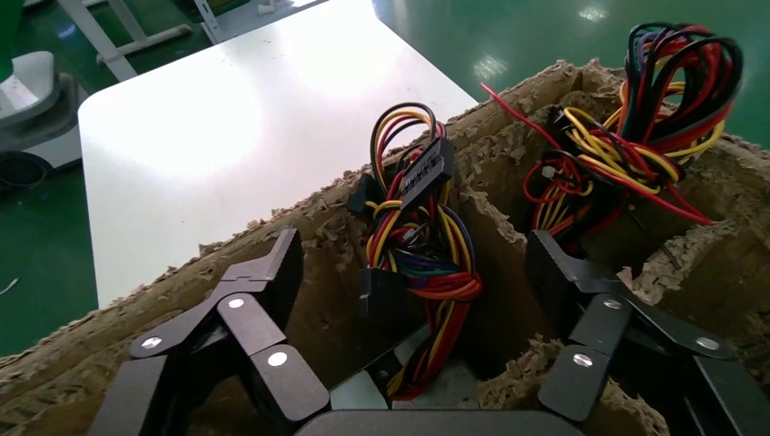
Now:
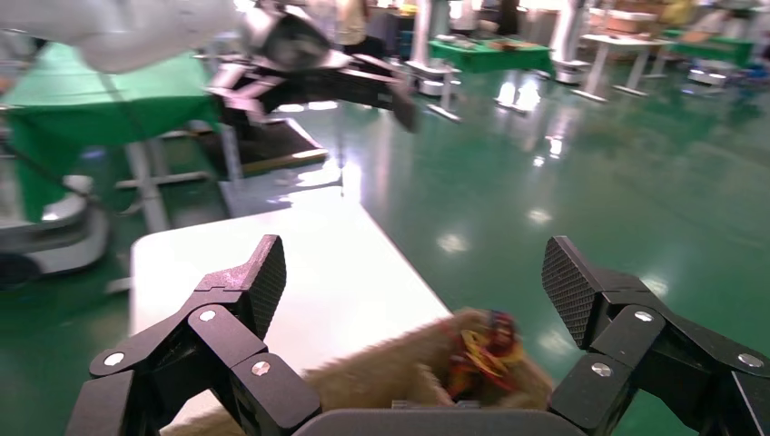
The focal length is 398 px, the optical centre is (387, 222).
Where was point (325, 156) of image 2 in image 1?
out of view
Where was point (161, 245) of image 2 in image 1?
[110, 104]
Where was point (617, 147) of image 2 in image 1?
out of view
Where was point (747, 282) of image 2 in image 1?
out of view
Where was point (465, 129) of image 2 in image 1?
out of view
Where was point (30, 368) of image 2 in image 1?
[73, 261]
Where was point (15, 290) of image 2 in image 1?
[35, 190]
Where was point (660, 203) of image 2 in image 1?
out of view
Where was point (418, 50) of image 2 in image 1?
out of view
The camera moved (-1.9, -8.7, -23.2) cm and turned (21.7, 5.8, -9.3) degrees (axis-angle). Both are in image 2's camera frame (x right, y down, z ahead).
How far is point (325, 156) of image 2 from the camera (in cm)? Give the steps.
Same point in image 1: out of view, so can't triangulate
Estimated depth ≈ 192.6 cm
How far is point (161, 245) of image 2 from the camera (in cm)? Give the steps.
Same point in image 1: (110, 104)
Lens distortion: small
With the camera's turn undone = (110, 104) rotated by (-21.7, -5.8, 9.3) degrees = (77, 208)
Disparity in x = 77 - 161 = -84 px
Pixels from centre = 77 - 387 = -310 px
Depth = (focal length * move right - pixels from centre * move ahead) / disparity = (398 * (-1.9) - (-310) * (-23.2)) / (-84) = (-756.2 - 7192) / (-84) = -7948.2 / (-84) = 94.6 cm
